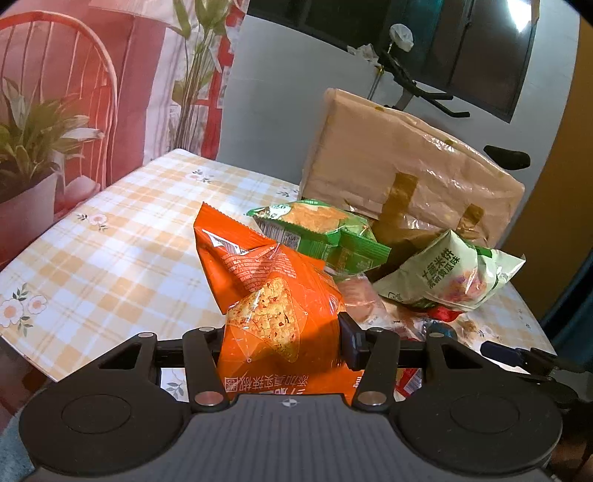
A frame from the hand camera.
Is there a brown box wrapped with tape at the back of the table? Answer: Yes, there is.
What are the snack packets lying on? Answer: A table with a checked, floral cloth
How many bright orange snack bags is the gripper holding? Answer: Just one
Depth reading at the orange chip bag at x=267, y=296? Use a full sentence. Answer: The range from the camera to the orange chip bag at x=267, y=296 is 11.7 centimeters.
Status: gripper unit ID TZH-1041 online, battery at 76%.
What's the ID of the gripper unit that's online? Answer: The gripper unit's ID is TZH-1041.
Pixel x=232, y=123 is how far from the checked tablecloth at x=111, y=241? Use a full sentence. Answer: The straight-line distance between the checked tablecloth at x=111, y=241 and pixel x=232, y=123 is 101.5 centimeters.
